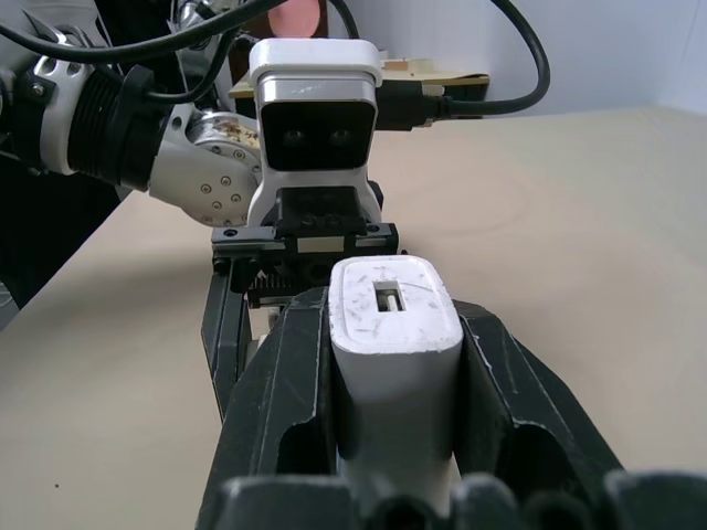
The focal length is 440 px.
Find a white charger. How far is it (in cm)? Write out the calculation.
Pixel: (393, 319)
Endpoints: (346, 389), (454, 382)
Size in the image = sqrt((454 - 346)^2 + (389 - 382)^2) = 108 px
Real size ≈ 1.8 cm
Distance from the camera = focal length * real size / size in the image = 440 * 1.8 / 108 = 7.3 cm
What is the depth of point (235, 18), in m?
0.155
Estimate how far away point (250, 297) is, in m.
0.177
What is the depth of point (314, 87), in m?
0.146
